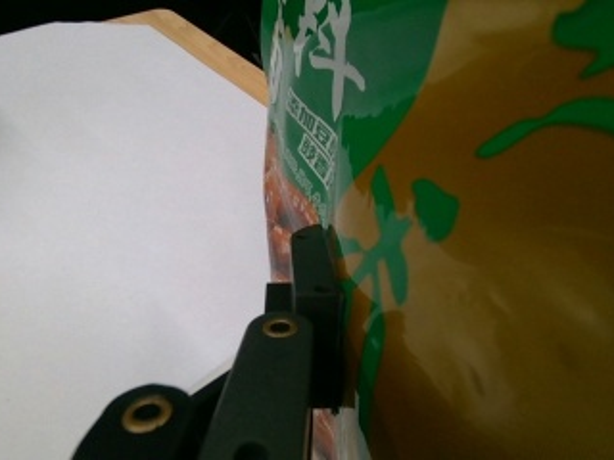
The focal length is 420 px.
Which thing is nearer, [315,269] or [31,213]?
[315,269]

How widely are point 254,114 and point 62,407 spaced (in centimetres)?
35.2

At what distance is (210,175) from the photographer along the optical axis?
0.414 m

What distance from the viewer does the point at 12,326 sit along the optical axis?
287 mm

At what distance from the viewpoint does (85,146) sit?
1.363 ft

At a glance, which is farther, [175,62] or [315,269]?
[175,62]

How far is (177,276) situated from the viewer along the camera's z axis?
33.3cm

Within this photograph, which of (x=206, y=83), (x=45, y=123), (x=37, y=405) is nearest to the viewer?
(x=37, y=405)

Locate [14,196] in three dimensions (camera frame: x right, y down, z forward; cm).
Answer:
(-26.1, -3.0, 36.1)

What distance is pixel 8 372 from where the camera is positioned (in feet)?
0.876

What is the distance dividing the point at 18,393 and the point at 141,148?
0.252m

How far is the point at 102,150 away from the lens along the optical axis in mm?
415

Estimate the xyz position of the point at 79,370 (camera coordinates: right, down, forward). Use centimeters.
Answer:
(-15.3, 9.5, 27.5)

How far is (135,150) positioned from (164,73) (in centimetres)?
15.2

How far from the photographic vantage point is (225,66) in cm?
56.2

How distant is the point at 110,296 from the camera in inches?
12.35

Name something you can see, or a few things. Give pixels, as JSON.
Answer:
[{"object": "packet", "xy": [499, 221]}]

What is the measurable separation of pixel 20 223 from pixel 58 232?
0.035 metres
